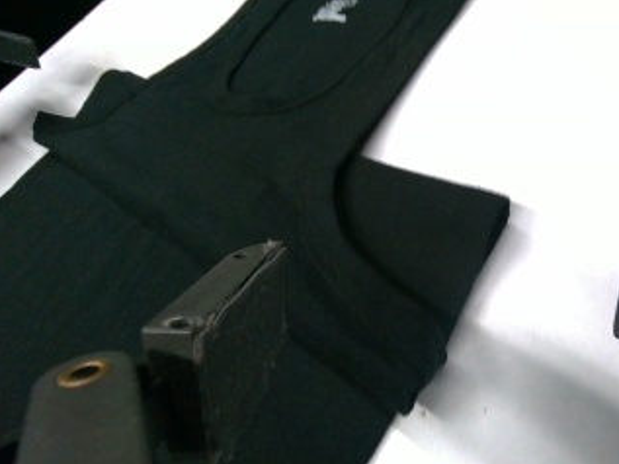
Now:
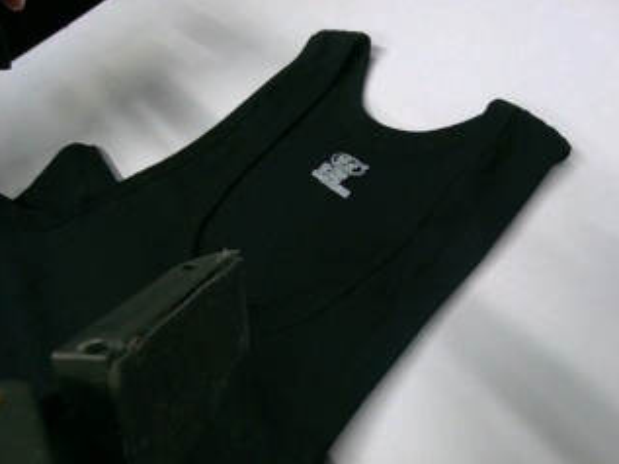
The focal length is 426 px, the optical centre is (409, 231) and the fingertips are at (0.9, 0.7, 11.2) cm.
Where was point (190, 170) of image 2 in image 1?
[212, 51]
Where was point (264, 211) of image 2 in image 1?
[279, 51]
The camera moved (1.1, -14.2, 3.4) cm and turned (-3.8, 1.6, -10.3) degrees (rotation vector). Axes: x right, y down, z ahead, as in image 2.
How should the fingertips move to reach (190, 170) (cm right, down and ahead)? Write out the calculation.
In image 1: (212, 51)
Lens distortion: small
Corrected for the turn = (212, 51) rotated by (3.8, -1.6, 10.3) degrees = (230, -21)
Parallax in y = -21 - 170 = -191 px
Pixels from centre = -21 - 231 = -252 px
Depth = (focal length * move down - pixels from centre * move ahead) / parallax = (426 * (-14.2) - (-252) * 3.4) / (-191) = (-6049.2 - (-856.8)) / (-191) = -5192.4 / (-191) = 27.2 cm
Right of the camera = (x - centre x) * depth / focal length = (190 - 409) * 27.2 / 426 = -14.0 cm
Down from the camera = (y - centre y) * depth / focal length = (170 - 231) * 27.2 / 426 = -3.9 cm
Offset = (right, down, depth) - fingertips = (-14.0, -3.9, 27.2) - (0.9, 0.7, 11.2) = (-14.9, -4.6, 16.0) cm
Would the fingertips close on that exact spot? no
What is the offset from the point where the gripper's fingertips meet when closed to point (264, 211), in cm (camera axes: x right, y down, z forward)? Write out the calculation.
In image 1: (279, 51)
Lens distortion: small
Corrected for the turn = (279, 51) rotated by (3.8, -1.6, 10.3) degrees = (300, -7)
Parallax in y = -7 - 211 = -218 px
Pixels from centre = -7 - 231 = -238 px
Depth = (focal length * move down - pixels from centre * move ahead) / parallax = (426 * (-14.2) - (-238) * 3.4) / (-218) = (-6049.2 - (-809.2)) / (-218) = -5240 / (-218) = 24.0 cm
Right of the camera = (x - centre x) * depth / focal length = (264 - 409) * 24.0 / 426 = -8.2 cm
Down from the camera = (y - centre y) * depth / focal length = (211 - 231) * 24.0 / 426 = -1.1 cm
Offset = (right, down, depth) - fingertips = (-8.2, -1.1, 24.0) - (0.9, 0.7, 11.2) = (-9.1, -1.8, 12.8) cm
Would the fingertips close on that exact spot? no
